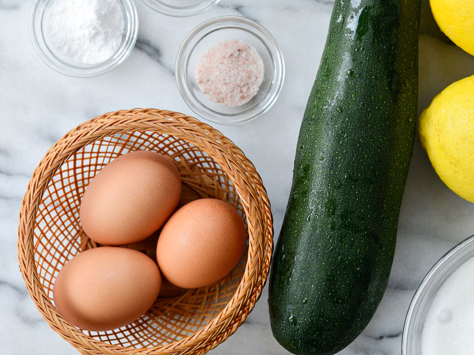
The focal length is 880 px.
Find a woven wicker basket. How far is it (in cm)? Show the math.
Location: (68, 235)
Opposite edges: (78, 126), (215, 345)
Size in the image = sqrt((215 - 78)**2 + (345 - 126)**2) = 258 px
True size ~ 13.5 cm
Distance from the camera = focal length * true size / size in the image = 880 * 13.5 / 258 = 46.0 cm
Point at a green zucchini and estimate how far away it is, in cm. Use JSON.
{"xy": [357, 130], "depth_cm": 44.9}
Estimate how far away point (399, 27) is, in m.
0.457
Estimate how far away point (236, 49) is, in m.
0.489
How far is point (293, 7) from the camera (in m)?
0.502
